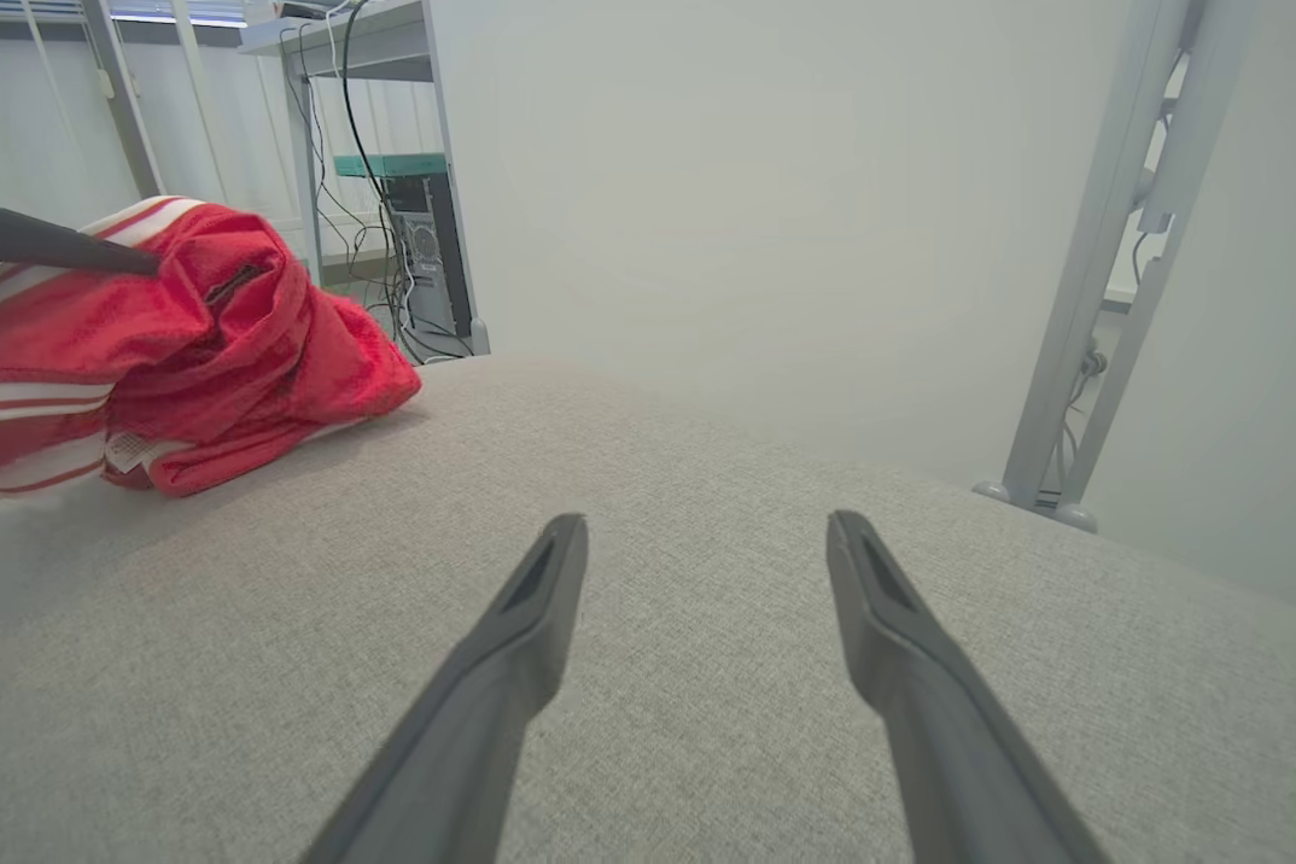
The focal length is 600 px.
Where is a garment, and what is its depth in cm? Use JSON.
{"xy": [192, 346], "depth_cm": 27.4}
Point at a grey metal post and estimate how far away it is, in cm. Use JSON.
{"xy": [1081, 273], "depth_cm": 46.7}
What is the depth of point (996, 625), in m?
0.216
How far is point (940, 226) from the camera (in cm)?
52.2
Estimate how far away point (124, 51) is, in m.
1.539
